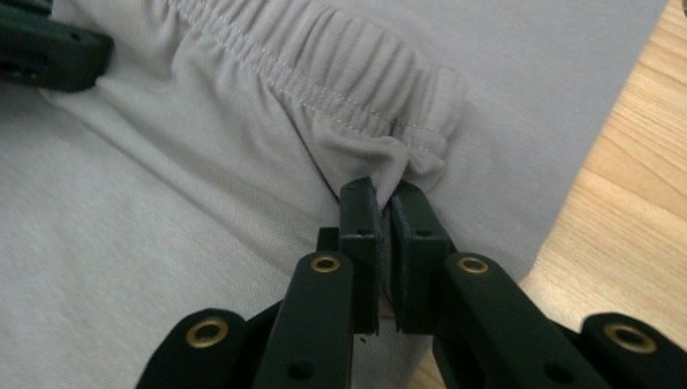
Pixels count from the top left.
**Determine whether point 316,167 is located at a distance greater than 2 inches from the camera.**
yes

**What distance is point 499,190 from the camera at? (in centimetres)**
approx. 10.2 centimetres

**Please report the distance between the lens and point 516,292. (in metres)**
approx. 0.062 metres

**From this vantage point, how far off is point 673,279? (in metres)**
approx. 0.114 metres

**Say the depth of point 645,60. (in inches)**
approx. 5.9 inches

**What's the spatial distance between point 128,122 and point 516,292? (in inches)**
approx. 4.8 inches

